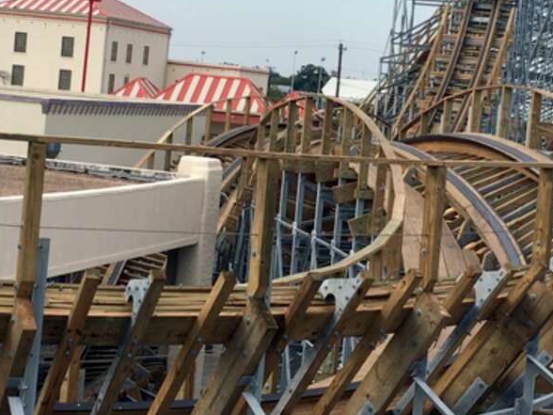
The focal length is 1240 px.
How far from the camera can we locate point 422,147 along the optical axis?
54.3ft

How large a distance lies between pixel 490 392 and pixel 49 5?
4440 centimetres

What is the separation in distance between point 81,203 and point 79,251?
49 cm

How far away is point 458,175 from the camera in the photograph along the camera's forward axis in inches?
519

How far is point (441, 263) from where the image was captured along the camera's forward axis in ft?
36.3

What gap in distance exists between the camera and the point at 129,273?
52.1ft

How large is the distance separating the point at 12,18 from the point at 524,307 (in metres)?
45.3

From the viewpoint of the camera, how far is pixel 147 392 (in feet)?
51.3

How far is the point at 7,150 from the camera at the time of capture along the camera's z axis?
920 inches

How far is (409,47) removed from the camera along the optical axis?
3861cm

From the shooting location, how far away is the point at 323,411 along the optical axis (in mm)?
6654

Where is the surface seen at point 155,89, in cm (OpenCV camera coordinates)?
(-425, -413, 4333)

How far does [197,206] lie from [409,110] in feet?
62.8

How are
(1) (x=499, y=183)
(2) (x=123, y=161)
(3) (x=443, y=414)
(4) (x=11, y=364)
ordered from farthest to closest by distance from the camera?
(2) (x=123, y=161) → (1) (x=499, y=183) → (3) (x=443, y=414) → (4) (x=11, y=364)

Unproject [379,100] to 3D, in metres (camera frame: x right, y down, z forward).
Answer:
(3.19, -3.32, 38.23)

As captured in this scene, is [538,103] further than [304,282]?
Yes

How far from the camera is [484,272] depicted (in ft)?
23.3

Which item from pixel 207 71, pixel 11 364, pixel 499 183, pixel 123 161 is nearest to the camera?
pixel 11 364

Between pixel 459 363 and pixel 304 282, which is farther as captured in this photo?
pixel 459 363

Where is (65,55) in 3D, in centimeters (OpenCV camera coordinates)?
(-851, -610, 4966)

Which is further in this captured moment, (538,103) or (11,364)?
(538,103)

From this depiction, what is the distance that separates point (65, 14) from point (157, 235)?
36032 mm

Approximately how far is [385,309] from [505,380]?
1772mm
